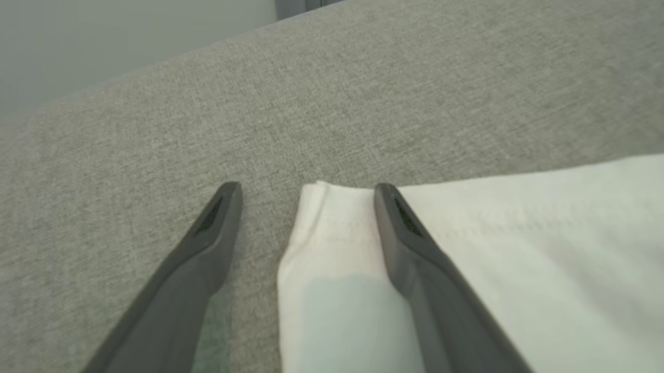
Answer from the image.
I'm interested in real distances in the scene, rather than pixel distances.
The Euclidean distance from the point at 387,208 to the point at 180,212 measures 6.0 cm.
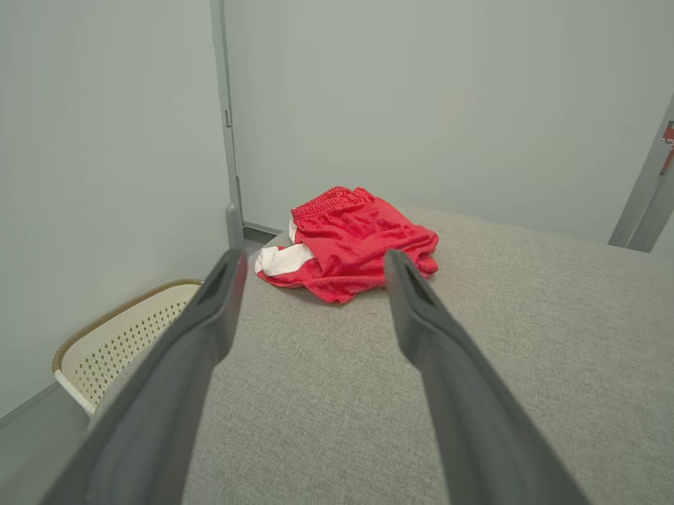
The Euclidean distance from the point at 330,88 to the point at 22,117 measures 61.9 cm.
